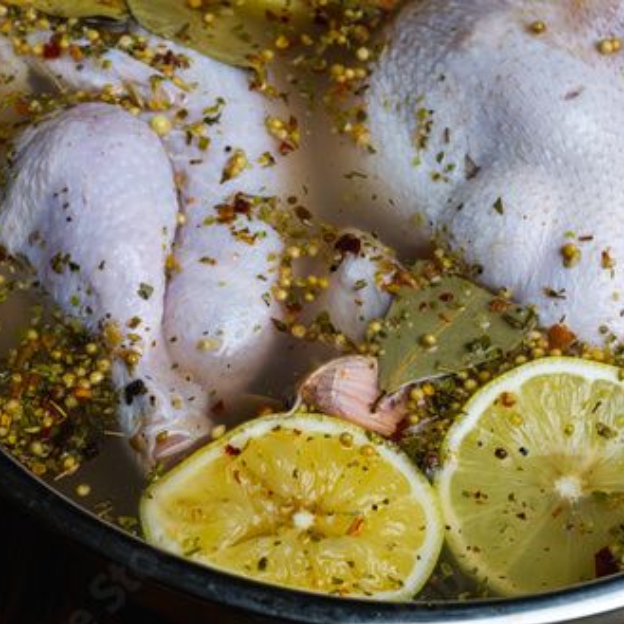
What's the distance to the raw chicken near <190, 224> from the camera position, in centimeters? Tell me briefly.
About 30.4 cm from the camera.
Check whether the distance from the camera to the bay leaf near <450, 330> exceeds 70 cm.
no
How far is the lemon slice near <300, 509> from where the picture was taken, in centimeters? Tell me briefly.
27.5 cm.
